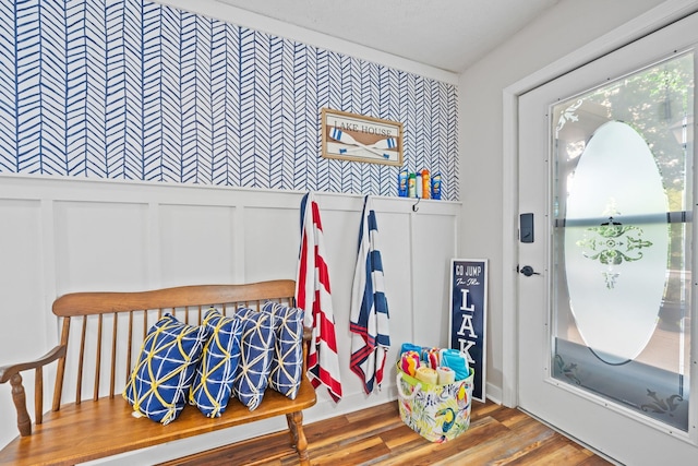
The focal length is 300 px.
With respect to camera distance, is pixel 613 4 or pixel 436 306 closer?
pixel 613 4

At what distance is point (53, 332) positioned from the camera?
1326 mm

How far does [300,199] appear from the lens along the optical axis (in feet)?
5.91

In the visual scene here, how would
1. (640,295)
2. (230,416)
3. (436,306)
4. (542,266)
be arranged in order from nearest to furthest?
(230,416)
(640,295)
(542,266)
(436,306)

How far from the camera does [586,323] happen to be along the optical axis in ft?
5.22

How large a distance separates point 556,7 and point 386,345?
2.16 metres

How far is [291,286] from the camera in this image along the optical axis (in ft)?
5.41

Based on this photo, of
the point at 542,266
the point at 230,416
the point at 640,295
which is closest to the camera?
the point at 230,416

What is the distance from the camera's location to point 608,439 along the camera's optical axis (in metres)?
1.47

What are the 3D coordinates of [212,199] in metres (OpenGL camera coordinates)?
(-0.73, 0.18, -1.59)

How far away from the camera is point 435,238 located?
2.21 m

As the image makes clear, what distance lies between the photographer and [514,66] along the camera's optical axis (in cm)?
191

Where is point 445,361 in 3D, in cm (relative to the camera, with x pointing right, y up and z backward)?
(60, -80, -185)

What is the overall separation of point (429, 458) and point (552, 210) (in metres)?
1.51

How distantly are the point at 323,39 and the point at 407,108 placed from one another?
28.5 inches

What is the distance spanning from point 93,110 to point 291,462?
1.95m

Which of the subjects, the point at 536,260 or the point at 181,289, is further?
the point at 536,260

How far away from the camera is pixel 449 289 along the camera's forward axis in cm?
225

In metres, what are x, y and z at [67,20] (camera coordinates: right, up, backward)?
(-1.30, 0.98, -1.36)

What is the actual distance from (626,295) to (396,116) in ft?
5.47

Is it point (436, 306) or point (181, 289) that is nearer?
point (181, 289)

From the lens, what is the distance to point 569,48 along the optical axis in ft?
5.26

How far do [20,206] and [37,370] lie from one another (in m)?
0.70
